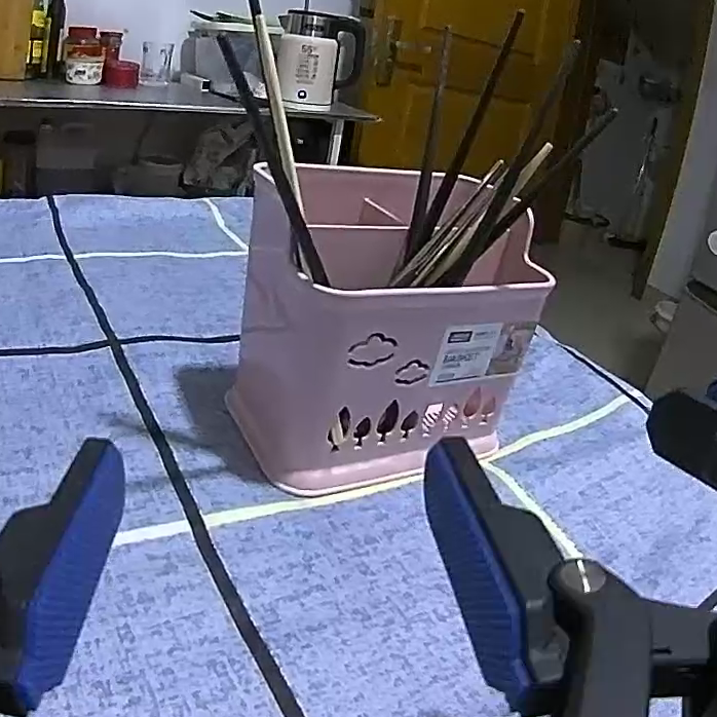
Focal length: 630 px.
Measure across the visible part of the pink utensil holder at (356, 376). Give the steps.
Real span ≈ 15.2 cm
Opposite edges: (243, 318), (523, 355)
Span in pixels = √((523 - 243)² + (355 - 318)²) = 282 px
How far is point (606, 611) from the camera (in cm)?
6.6
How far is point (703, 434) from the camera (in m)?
0.12
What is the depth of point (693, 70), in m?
2.41
